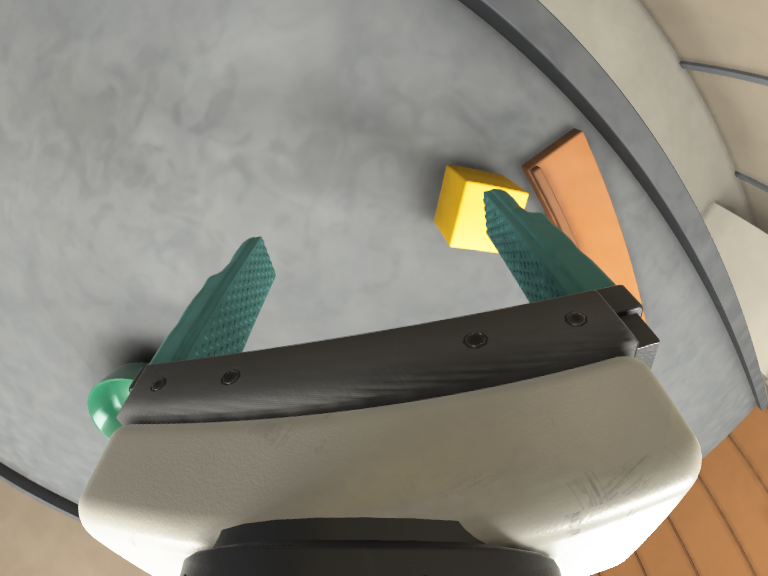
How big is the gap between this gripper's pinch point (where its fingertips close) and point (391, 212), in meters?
0.11

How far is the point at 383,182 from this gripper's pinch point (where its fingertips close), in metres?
0.10

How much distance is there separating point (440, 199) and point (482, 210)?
0.05m

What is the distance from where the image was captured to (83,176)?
0.750ft

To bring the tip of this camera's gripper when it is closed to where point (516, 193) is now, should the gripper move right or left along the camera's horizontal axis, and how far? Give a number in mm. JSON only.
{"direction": "right", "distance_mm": 93}

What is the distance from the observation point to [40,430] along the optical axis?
1.245ft

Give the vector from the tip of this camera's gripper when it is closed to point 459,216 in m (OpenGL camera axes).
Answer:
(0.054, 0.020, -0.058)

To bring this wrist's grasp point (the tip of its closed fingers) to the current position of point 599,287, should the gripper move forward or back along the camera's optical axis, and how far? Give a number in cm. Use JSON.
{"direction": "back", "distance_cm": 9.4}

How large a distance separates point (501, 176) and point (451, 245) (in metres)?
0.07

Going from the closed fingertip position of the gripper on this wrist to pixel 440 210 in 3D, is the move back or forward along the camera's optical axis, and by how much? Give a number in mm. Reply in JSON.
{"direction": "forward", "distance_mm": 92}

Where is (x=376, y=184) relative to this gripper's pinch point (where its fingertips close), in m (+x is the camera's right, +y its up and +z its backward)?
(-0.001, 0.050, -0.088)

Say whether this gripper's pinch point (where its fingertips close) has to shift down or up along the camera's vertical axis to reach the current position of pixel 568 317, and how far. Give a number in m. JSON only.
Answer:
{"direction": "down", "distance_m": 0.032}

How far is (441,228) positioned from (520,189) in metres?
0.06

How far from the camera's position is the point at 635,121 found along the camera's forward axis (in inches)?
9.12

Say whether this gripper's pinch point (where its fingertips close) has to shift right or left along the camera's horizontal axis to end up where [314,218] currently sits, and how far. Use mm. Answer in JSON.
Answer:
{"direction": "left", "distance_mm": 48}

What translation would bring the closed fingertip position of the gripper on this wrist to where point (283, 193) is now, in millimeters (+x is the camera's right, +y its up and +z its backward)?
(-69, 43, -82)

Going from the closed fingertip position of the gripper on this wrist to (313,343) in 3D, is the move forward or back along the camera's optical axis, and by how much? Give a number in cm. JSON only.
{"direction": "back", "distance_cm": 10.5}

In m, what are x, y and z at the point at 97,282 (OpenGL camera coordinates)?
(-0.264, 0.005, -0.279)

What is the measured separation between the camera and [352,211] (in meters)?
0.28

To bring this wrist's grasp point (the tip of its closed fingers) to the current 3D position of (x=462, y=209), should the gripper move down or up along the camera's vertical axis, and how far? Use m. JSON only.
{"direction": "up", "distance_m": 0.025}
